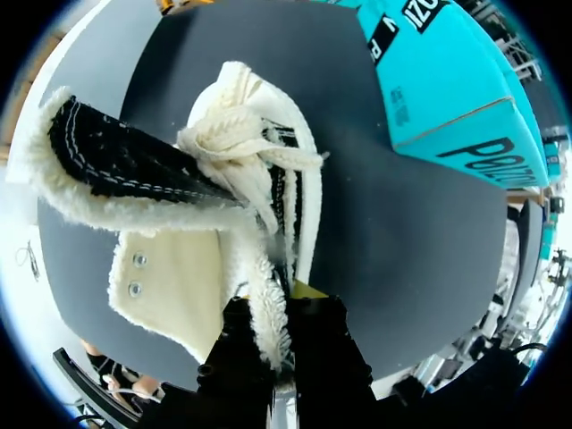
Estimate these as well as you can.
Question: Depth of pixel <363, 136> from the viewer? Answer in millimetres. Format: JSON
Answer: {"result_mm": 180}

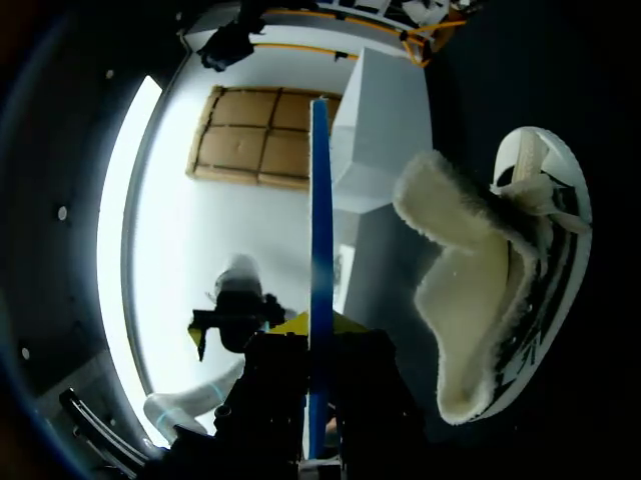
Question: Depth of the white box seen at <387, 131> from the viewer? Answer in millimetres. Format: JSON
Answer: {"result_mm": 292}

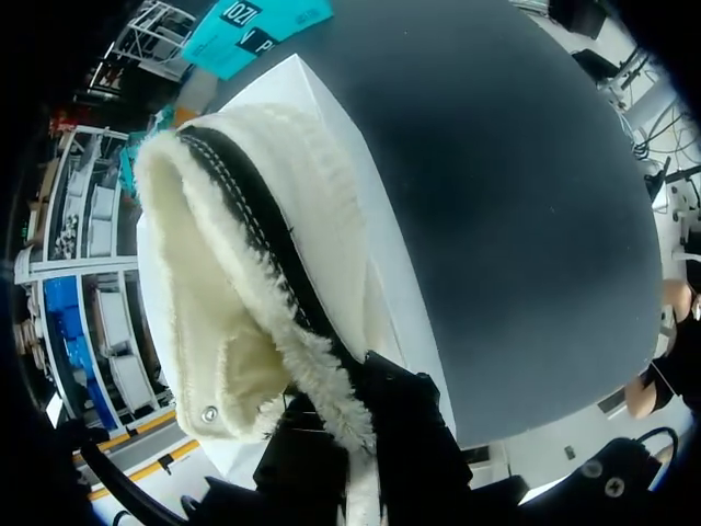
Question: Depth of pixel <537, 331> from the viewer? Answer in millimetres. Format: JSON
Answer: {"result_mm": 189}

